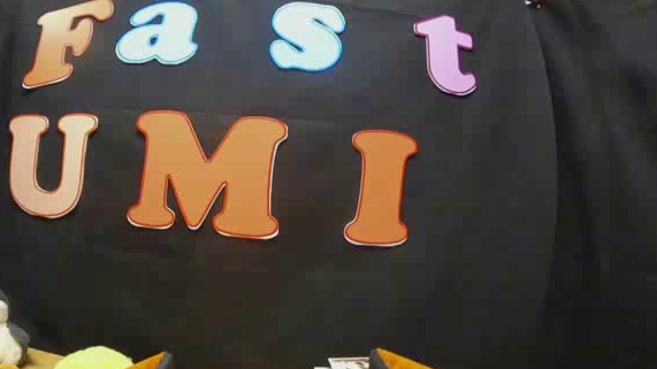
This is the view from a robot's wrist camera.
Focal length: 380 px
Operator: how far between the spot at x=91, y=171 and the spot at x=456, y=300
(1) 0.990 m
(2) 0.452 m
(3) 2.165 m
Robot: (1)
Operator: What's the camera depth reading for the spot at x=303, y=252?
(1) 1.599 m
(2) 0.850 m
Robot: (2)
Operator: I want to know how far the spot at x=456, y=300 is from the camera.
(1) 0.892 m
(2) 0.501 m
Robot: (1)
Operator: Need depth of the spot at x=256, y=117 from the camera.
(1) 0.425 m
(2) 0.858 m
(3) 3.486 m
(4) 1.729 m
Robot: (2)
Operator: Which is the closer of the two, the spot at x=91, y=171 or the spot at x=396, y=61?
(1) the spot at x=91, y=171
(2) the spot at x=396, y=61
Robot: (1)
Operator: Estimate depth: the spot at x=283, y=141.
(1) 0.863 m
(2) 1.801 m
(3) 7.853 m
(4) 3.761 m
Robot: (1)
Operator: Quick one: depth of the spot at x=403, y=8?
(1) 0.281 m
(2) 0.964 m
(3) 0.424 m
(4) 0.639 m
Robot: (2)
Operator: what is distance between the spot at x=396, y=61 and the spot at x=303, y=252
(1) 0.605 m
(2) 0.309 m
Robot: (1)
